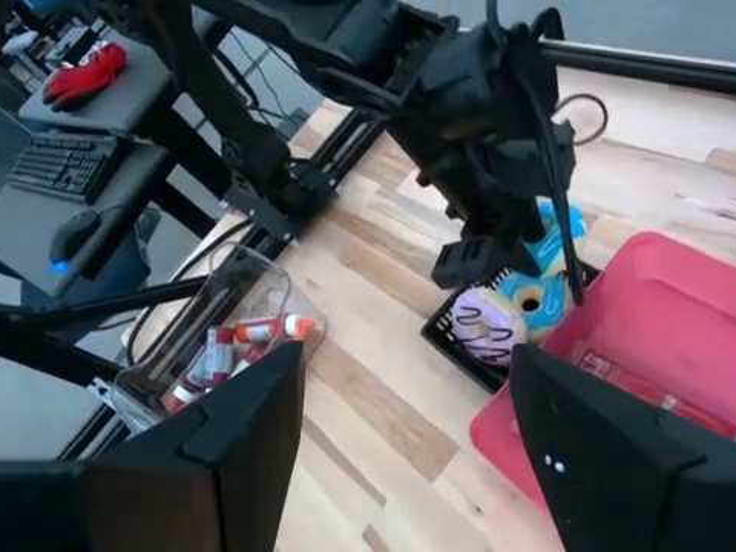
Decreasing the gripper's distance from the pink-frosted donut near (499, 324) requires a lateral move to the right.
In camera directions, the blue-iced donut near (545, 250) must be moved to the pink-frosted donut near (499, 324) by 1.6 inches to the left, 2.7 inches down and 0.5 inches forward.
